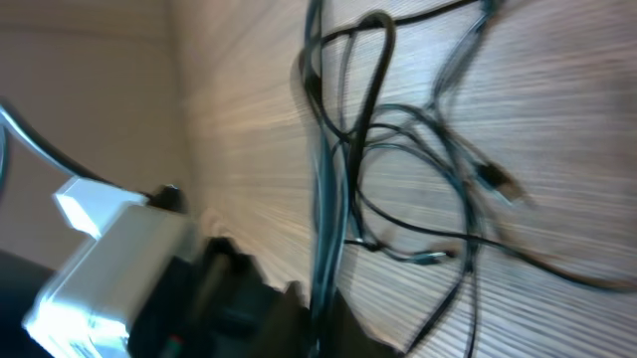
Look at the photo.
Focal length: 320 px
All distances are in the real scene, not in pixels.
**Question:** What's the distance between the point at column 329, row 119 and the point at column 244, row 31?
**Answer:** Around 24.1 cm.

**Question:** What is the depth value of the point at column 173, row 48?
**Answer:** Around 84.3 cm.

**Question:** I'd like the distance from the camera to the point at column 329, row 119.
**Answer:** Around 33.7 cm.

**Question:** Estimate the camera's range to the point at column 203, row 305.
**Answer:** Around 14.0 cm.

**Question:** Which of the point at column 103, row 55 and the point at column 244, row 31 is at the front, depth-wise?
**Answer:** The point at column 244, row 31.

**Question:** What's the depth to the point at column 196, row 148?
**Answer:** Around 80.6 cm.

